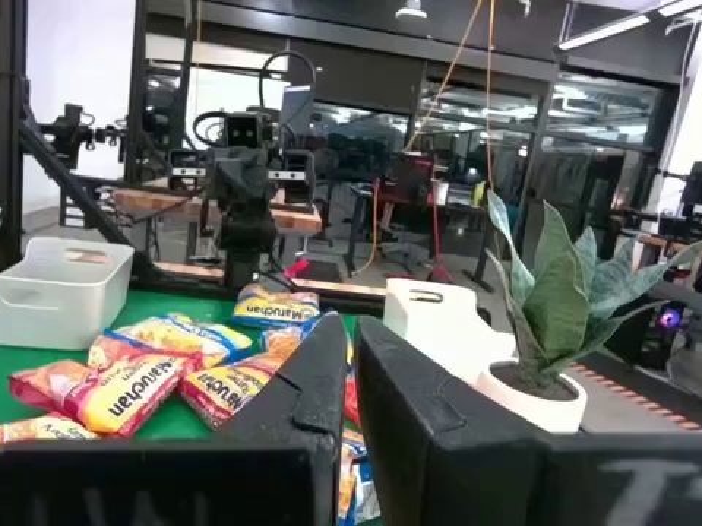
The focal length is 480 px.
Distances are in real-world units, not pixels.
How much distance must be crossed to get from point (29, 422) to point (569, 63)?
5.01 meters

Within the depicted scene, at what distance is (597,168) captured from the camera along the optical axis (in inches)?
181.14

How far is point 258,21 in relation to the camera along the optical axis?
3875 millimetres

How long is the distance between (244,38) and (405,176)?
5.872 ft

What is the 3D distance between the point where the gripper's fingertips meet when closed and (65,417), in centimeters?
35.9

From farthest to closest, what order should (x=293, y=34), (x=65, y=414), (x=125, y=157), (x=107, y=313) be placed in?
1. (x=293, y=34)
2. (x=125, y=157)
3. (x=107, y=313)
4. (x=65, y=414)

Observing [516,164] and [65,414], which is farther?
[516,164]

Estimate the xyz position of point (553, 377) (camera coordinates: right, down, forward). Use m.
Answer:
(0.188, 0.107, 0.461)

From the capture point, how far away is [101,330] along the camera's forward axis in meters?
0.53

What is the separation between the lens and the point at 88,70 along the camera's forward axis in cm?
237.9

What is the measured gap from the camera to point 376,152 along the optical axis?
13.864 feet

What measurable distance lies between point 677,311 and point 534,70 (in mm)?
2370

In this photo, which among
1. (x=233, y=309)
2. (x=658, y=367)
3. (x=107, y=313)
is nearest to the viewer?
(x=107, y=313)

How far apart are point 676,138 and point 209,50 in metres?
4.16

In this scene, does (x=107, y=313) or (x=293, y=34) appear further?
(x=293, y=34)

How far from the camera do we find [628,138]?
15.035 feet

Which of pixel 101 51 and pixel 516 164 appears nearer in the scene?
pixel 101 51

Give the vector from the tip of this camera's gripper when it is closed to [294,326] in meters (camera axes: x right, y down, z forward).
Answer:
(-0.077, 0.064, 0.515)

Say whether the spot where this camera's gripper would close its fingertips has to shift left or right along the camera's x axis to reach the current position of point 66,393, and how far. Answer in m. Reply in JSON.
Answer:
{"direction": "left", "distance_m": 0.232}

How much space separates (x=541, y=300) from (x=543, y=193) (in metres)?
4.55

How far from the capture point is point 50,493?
0.112ft

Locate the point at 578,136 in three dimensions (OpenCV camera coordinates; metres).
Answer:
(2.078, -1.163, 4.550)

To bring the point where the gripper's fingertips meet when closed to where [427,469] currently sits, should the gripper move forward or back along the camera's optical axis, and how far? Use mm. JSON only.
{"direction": "back", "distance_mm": 49}

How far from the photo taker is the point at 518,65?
4.30 metres

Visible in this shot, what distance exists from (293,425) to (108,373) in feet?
1.33

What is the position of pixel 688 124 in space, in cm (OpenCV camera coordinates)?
(293.6, -120.9, 438.8)

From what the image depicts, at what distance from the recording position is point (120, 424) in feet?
1.21
